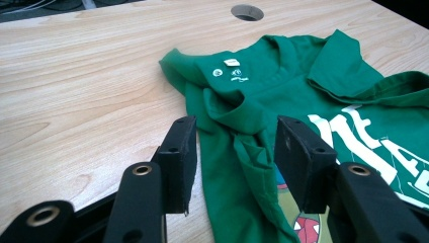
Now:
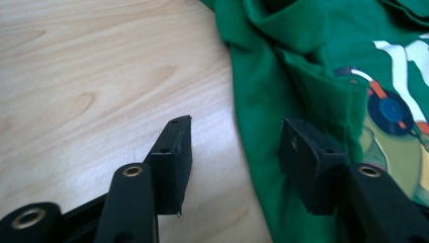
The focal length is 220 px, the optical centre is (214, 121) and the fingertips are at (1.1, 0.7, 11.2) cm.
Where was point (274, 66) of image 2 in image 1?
[228, 146]
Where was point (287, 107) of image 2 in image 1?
[240, 180]
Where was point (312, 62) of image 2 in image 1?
[257, 141]
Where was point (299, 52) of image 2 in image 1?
[248, 133]
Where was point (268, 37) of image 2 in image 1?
[224, 125]
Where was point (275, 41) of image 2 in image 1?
[229, 127]
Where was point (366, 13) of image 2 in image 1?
[301, 94]
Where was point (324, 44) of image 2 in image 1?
[264, 128]
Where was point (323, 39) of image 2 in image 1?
[263, 125]
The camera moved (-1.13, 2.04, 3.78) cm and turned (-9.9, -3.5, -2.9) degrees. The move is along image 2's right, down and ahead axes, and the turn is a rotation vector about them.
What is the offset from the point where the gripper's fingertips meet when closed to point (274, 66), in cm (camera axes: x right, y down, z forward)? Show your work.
In image 1: (228, 146)
Lens distortion: small
Corrected for the turn = (228, 146) rotated by (9.9, 3.5, 2.9) degrees = (241, 109)
Shift in y = 109 - 66 = 43 px
Pixels from centre = 109 - 121 = -12 px
Depth = (focal length * move down - pixels from centre * move ahead) / shift = (220 * 2.04 - (-12) * 3.78) / 43 = (448.8 - (-45.36)) / 43 = 494.16 / 43 = 11.5 cm
Right of the camera = (x - centre x) * depth / focal length = (274 - 214) * 11.5 / 220 = 3.1 cm
Down from the camera = (y - centre y) * depth / focal length = (66 - 121) * 11.5 / 220 = -2.9 cm
From the fingertips = (right, down, depth) - fingertips = (3.1, -2.9, 11.5) - (1.1, 0.7, 11.2) = (2.0, -3.6, 0.3) cm
If I closed now, would that point be between the fingertips? no
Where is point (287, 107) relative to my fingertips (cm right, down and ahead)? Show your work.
In image 1: (240, 180)
Lens distortion: small
Corrected for the turn = (240, 180) rotated by (9.9, 3.5, 2.9) degrees = (251, 143)
Shift in x = 251 - 287 = -36 px
Pixels from centre = 251 - 214 = 37 px
Depth = (focal length * move right - pixels from centre * move ahead) / shift = (220 * (-1.13) - 37 * 3.78) / (-36) = (-248.6 - 139.86) / (-36) = -388.46 / (-36) = 10.8 cm
Right of the camera = (x - centre x) * depth / focal length = (287 - 214) * 10.8 / 220 = 3.6 cm
Down from the camera = (y - centre y) * depth / focal length = (107 - 121) * 10.8 / 220 = -0.7 cm
From the fingertips = (right, down, depth) - fingertips = (3.6, -0.7, 10.8) - (1.1, 0.7, 11.2) = (2.5, -1.4, -0.4) cm
If I closed now, would that point be between the fingertips? maybe
